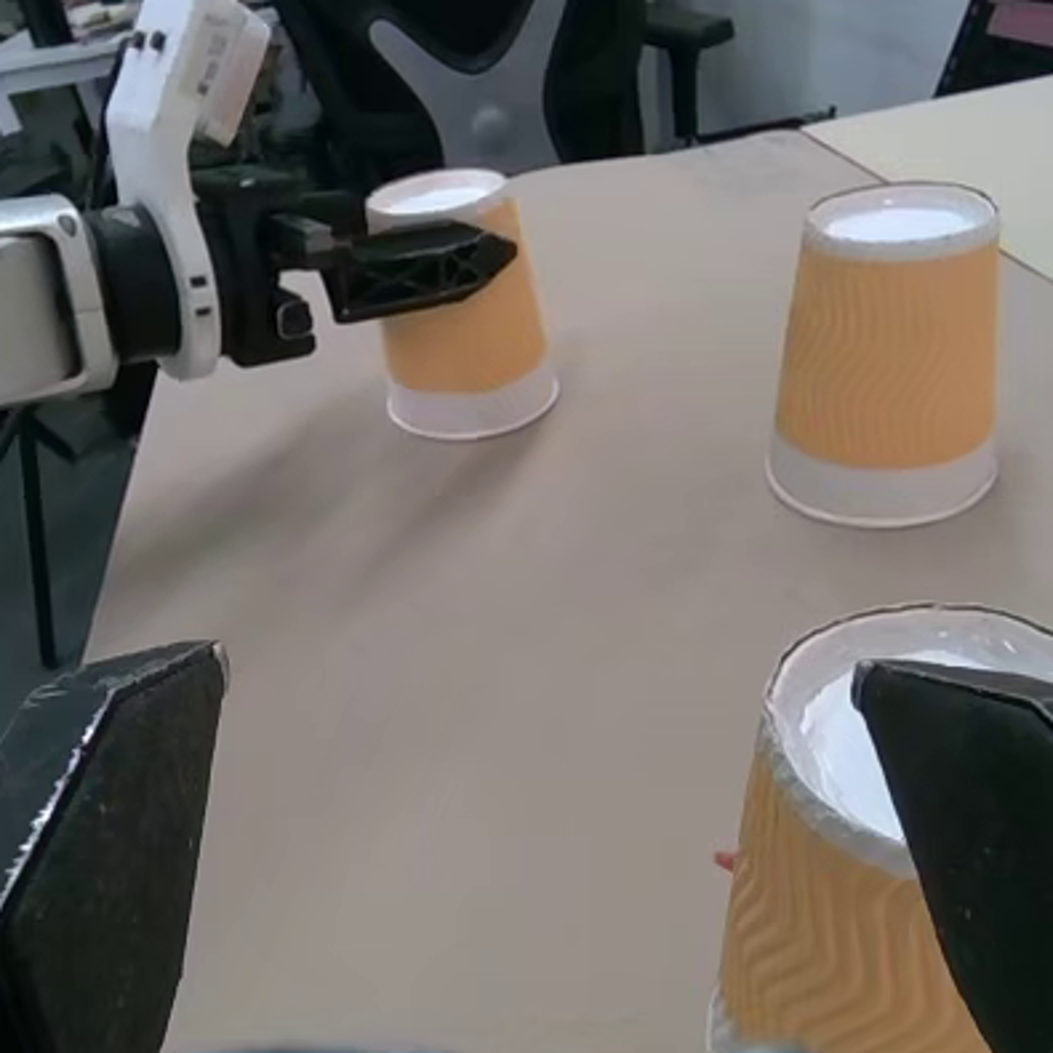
[request] Looking at the picture, what's the actual width of the cup at [889, 377]?
[a] 6.0 cm
[b] 3.5 cm
[reply] [a] 6.0 cm
[request] How long is the cup at [889, 377] at its longest point?
[a] 10.3 cm
[b] 47.3 cm
[c] 17.1 cm
[d] 28.4 cm
[reply] [a] 10.3 cm
[request] From this vantage point, how far off is the cup at [889, 377]?
[a] 52.2 cm
[b] 30.2 cm
[reply] [b] 30.2 cm
